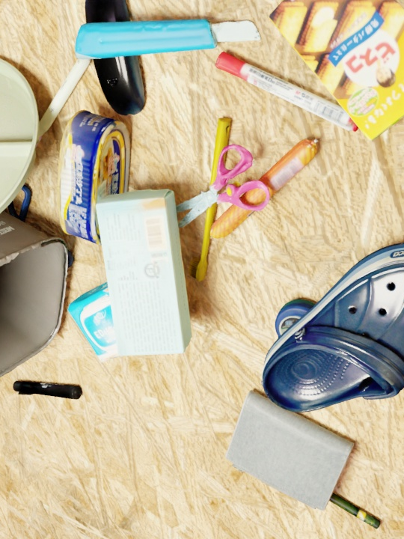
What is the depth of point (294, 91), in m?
0.614
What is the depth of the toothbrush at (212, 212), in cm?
72.3
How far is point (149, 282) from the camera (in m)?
0.709
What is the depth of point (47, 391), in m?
1.014
